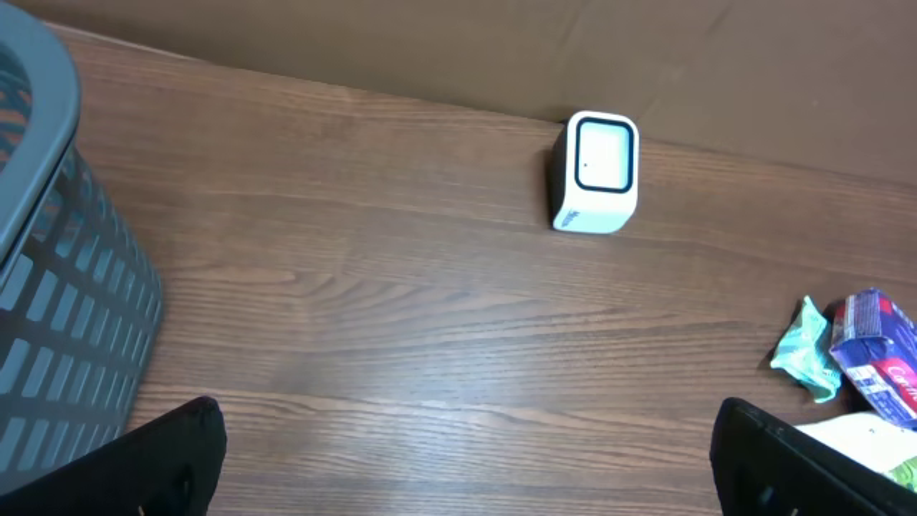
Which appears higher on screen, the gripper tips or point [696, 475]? The gripper tips.
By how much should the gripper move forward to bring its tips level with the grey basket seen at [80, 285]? 177 millimetres forward.
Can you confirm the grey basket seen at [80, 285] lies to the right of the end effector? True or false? False
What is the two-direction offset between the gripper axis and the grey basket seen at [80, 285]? 235 millimetres left, then 68 millimetres down.
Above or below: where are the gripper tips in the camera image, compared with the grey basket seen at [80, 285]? Below.
